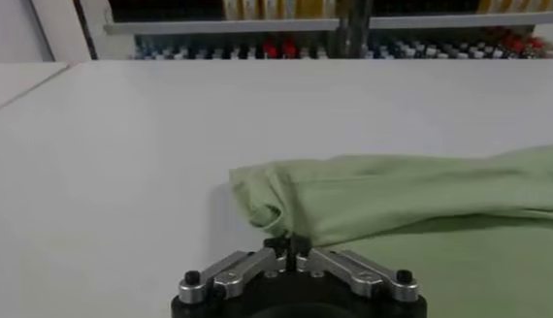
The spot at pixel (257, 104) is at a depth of 43.5 cm.
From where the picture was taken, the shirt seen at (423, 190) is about 28.3 cm away.
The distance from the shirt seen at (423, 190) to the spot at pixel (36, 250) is 32.3 cm.
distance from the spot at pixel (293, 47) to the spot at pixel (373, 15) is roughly 31.7 cm
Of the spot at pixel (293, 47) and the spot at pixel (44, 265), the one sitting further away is the spot at pixel (293, 47).
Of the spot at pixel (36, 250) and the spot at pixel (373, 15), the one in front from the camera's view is the spot at pixel (36, 250).
